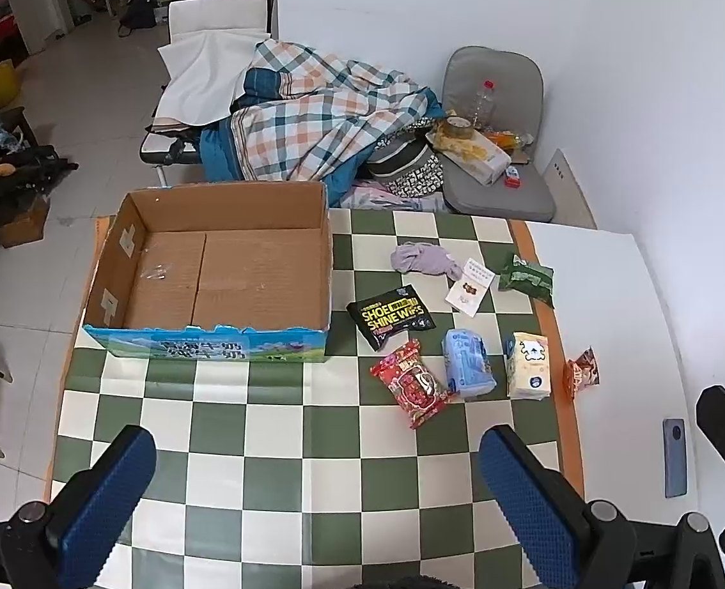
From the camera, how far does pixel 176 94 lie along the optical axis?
114.7 centimetres

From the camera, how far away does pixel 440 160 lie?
1225 mm

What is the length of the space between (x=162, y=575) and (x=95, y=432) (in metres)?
0.229

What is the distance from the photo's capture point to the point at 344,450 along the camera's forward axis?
494 mm

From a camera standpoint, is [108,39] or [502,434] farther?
[108,39]

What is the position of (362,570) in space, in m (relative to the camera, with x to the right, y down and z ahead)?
(0.010, 0.353, 0.415)

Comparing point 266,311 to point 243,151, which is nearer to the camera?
point 266,311

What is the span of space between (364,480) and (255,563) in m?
0.184

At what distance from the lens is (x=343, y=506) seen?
456 mm

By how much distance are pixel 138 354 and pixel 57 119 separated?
2504 mm

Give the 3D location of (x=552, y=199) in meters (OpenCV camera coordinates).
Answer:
(0.659, -0.328, 1.219)

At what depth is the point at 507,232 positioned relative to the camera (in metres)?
0.723

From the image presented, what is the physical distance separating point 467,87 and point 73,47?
3.715 meters

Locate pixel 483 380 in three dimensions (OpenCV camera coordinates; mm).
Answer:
(173, 119, 531)

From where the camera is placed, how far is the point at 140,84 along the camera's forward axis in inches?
80.81

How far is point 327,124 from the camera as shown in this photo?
106.4 centimetres

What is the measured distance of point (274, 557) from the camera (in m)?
0.410

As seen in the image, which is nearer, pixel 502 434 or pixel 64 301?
pixel 502 434

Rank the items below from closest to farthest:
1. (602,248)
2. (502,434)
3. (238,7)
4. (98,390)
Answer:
(502,434) → (98,390) → (602,248) → (238,7)

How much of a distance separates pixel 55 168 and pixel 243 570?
6.577ft

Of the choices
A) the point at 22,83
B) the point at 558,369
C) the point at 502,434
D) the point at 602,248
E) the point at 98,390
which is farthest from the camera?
the point at 22,83

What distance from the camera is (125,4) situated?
102.78 inches

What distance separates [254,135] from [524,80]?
926mm
